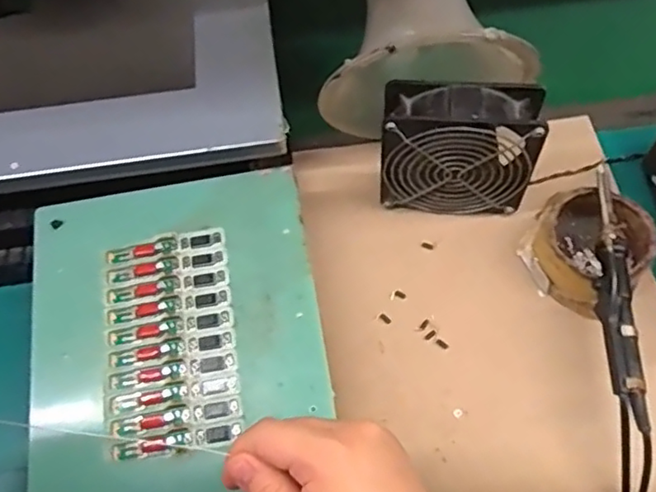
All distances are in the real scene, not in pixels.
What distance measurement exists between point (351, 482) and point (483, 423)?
0.182m

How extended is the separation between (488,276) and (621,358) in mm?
126

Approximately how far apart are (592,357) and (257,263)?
267 millimetres

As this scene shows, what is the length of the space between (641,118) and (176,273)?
0.444 metres

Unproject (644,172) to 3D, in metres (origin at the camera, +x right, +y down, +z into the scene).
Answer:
(0.281, -0.066, 0.542)

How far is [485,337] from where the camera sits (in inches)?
18.80

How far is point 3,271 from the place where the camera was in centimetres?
51.7

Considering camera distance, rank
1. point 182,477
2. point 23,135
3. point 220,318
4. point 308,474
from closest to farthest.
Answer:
point 308,474 → point 182,477 → point 220,318 → point 23,135

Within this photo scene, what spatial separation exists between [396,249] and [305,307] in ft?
0.355

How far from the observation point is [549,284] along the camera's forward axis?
492 mm

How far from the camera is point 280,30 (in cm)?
73.8

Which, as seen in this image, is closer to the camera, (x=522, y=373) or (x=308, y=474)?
(x=308, y=474)

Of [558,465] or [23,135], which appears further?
[23,135]

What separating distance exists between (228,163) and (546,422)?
330 mm

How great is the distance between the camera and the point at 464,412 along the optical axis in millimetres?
449

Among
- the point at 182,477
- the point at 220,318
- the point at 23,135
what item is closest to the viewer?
the point at 182,477

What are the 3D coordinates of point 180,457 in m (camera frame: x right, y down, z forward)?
(-0.104, 0.149, 0.427)

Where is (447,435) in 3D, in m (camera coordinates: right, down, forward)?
(0.087, 0.138, 0.444)

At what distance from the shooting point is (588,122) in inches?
22.76

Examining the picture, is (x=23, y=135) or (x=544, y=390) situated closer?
(x=544, y=390)

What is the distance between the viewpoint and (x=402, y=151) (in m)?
0.470

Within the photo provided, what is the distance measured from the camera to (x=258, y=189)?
19.65 inches

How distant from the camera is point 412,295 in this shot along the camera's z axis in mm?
502
